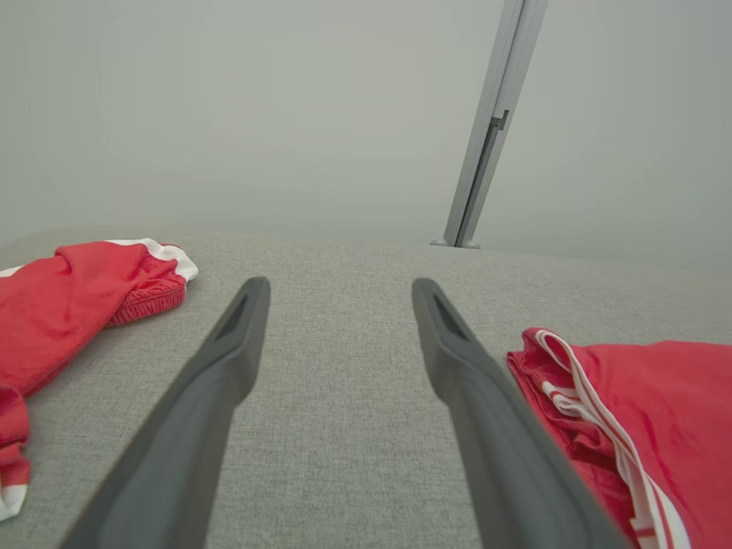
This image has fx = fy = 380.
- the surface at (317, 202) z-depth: 0.74 meters
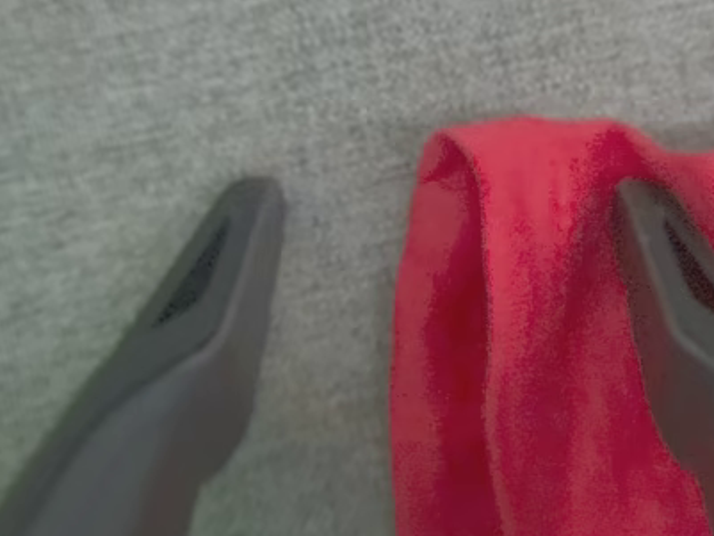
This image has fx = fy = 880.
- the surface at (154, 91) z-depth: 0.10 meters
